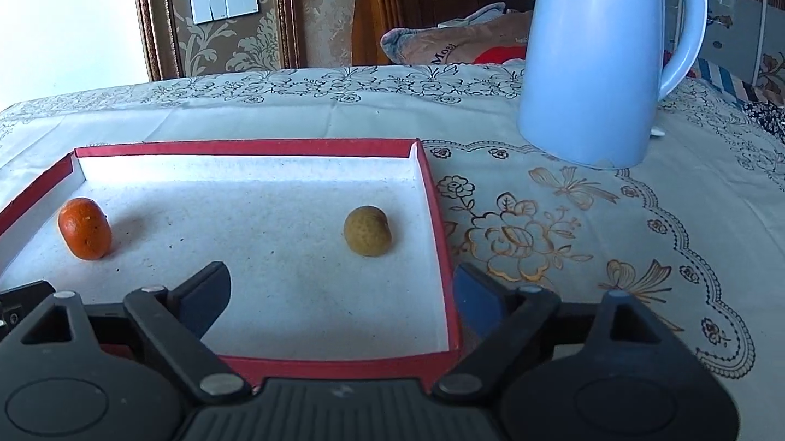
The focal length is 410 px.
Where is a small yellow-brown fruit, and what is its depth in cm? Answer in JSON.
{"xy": [367, 231], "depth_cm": 22.9}
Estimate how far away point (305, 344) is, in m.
0.19
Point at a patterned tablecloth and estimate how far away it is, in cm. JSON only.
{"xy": [571, 216], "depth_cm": 25.7}
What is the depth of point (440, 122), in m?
0.41
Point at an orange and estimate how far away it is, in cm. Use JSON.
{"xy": [84, 228], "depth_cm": 22.4}
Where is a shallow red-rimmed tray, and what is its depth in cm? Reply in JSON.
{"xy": [281, 241], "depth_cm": 25.6}
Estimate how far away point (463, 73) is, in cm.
56.6
